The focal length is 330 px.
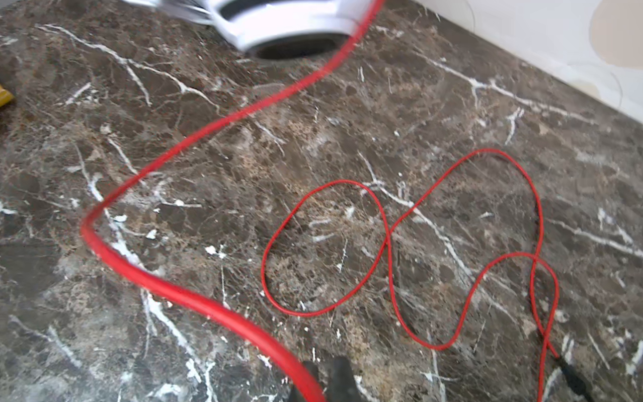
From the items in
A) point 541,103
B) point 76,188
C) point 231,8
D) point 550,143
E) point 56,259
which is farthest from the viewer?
point 541,103

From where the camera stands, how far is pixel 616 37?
0.41 m

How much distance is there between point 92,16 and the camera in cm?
48.5

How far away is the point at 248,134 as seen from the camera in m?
0.40

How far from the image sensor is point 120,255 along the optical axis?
1.090 ft

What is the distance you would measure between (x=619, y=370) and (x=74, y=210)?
1.789ft

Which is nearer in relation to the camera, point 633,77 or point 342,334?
point 342,334

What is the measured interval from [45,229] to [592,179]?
610 mm

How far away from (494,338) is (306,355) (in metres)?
0.17

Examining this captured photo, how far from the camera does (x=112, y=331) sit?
301mm

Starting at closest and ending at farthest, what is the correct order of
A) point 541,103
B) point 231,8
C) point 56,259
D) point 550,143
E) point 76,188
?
point 231,8, point 56,259, point 76,188, point 550,143, point 541,103

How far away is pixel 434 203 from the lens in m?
0.37

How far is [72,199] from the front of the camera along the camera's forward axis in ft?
1.17

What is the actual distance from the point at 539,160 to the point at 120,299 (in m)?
0.48

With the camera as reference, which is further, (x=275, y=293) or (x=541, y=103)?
(x=541, y=103)

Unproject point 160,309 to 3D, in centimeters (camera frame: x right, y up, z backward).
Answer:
(-14.8, -9.2, -31.2)

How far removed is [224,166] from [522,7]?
1.491 feet

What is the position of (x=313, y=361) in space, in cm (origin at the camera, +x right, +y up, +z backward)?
(-0.7, -13.0, -29.7)

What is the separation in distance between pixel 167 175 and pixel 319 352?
23.9cm

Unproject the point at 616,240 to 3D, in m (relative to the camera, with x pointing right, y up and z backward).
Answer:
(0.323, -0.040, -0.365)

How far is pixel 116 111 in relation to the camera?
1.345 ft

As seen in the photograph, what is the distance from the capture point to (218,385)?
0.943ft

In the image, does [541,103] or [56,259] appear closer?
[56,259]
